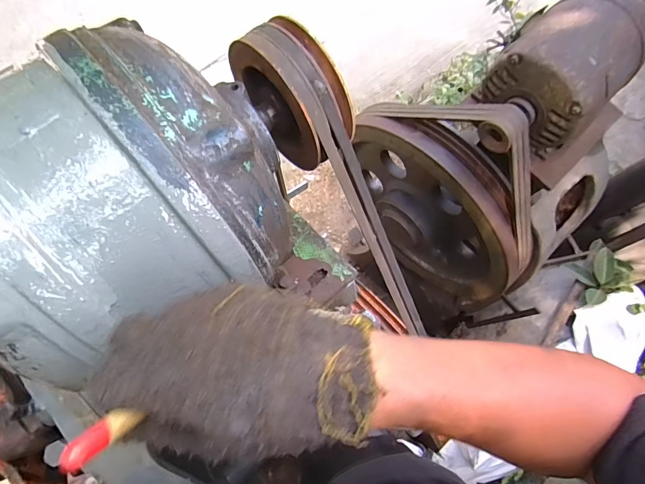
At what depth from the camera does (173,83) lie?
283 millimetres

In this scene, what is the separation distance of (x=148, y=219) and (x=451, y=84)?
8.834ft

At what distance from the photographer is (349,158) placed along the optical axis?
41.5 centimetres

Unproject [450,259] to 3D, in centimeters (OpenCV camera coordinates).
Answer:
(44.9, 6.4, 136.4)

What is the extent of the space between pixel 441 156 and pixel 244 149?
800 millimetres

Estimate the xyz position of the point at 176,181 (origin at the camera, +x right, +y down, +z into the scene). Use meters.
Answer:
(-0.098, -0.040, 0.266)

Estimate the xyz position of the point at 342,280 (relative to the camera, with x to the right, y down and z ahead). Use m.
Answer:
(0.025, 0.050, 0.496)

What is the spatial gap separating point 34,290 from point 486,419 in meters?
0.29

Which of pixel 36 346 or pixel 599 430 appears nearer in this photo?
pixel 599 430

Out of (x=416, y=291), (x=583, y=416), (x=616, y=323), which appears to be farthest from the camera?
(x=416, y=291)

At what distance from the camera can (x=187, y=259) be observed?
0.29m

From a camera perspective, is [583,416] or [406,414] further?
[583,416]

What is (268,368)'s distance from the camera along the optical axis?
191 millimetres

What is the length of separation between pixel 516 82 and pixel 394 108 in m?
0.33

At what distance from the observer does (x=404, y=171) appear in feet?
3.90

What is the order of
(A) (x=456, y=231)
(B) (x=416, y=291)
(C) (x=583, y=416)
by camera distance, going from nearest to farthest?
(C) (x=583, y=416)
(A) (x=456, y=231)
(B) (x=416, y=291)

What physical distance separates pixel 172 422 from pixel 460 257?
1255 millimetres

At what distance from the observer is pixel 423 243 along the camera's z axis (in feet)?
4.13

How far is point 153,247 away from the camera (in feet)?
0.90

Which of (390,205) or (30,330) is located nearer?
(30,330)

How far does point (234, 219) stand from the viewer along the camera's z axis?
0.970ft

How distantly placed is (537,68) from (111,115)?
0.77 metres

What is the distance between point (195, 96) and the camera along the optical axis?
0.29 metres
